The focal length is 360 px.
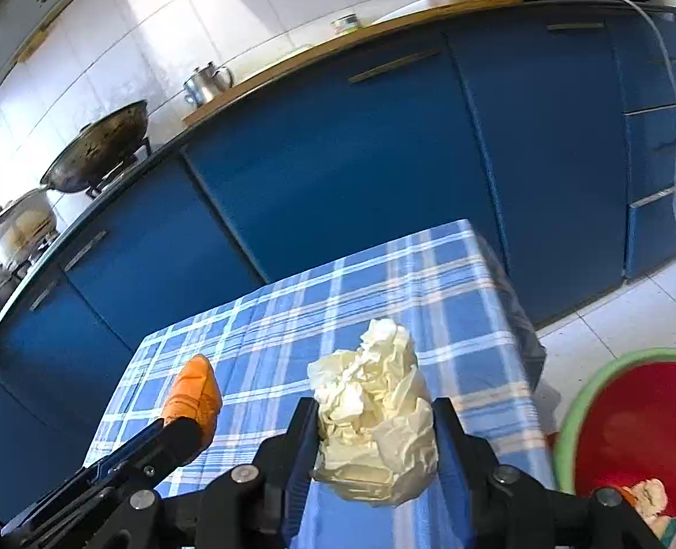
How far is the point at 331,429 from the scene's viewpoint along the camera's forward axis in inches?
4.10

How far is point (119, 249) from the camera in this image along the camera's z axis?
598 millimetres

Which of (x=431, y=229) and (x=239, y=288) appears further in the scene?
(x=239, y=288)

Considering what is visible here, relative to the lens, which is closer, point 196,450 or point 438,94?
point 196,450

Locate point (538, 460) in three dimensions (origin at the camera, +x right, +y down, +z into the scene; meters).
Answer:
(0.114, 0.105, 0.159)

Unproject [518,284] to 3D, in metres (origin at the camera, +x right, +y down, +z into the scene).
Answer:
(0.412, 0.014, 0.738)

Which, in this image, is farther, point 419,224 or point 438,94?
point 419,224

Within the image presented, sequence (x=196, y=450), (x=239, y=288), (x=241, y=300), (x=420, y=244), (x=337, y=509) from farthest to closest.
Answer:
(x=239, y=288) → (x=241, y=300) → (x=420, y=244) → (x=337, y=509) → (x=196, y=450)

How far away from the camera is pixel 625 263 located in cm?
74.1

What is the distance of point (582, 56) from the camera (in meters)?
0.47

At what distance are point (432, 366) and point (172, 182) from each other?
1.713ft

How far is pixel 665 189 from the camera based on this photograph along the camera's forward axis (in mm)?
621

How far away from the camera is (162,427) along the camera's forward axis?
0.16 m

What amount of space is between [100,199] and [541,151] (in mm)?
823

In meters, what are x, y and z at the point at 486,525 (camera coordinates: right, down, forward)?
(0.031, 0.054, 0.058)

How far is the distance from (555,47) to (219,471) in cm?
80.2

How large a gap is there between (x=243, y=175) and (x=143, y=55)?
0.72 m

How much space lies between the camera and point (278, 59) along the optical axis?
0.89 metres

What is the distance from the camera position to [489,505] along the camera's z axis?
0.06m

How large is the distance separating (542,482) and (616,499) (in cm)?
12.6

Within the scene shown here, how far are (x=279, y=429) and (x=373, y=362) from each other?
0.19 meters

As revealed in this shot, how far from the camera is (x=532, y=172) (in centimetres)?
59.9

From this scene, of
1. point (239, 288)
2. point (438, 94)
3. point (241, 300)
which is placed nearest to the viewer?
point (241, 300)
